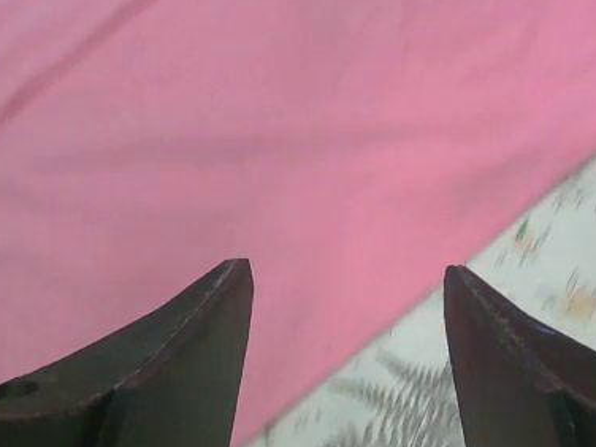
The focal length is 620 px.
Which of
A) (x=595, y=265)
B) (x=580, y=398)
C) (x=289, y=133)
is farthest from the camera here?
(x=289, y=133)

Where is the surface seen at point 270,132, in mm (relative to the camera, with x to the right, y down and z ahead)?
(-14, -49, 333)

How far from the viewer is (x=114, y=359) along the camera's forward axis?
0.296 ft

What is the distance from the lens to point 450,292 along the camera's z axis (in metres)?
0.132

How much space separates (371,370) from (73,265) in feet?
0.547

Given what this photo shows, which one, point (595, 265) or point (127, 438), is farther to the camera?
point (595, 265)

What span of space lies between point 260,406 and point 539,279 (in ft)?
0.496

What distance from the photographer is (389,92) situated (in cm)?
32.3

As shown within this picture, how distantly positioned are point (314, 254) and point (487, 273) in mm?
87

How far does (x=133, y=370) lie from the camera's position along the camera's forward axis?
3.36 inches

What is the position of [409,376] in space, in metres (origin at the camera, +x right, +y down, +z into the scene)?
(0.055, 0.075, 0.303)

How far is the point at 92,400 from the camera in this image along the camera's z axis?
0.069m

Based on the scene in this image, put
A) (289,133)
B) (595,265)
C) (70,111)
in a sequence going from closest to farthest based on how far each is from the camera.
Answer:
(595,265), (289,133), (70,111)

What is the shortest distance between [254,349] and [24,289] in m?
0.130

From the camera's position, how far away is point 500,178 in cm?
30.5

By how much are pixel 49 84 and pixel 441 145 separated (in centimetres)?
22.2

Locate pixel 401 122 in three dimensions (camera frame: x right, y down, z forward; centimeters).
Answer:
(5.4, -5.2, 31.8)

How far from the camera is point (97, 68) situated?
357 millimetres

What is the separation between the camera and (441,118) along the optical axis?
31.5cm

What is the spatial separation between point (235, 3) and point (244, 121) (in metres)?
0.069

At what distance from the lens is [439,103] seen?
0.317m

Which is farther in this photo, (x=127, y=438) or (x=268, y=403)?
(x=268, y=403)
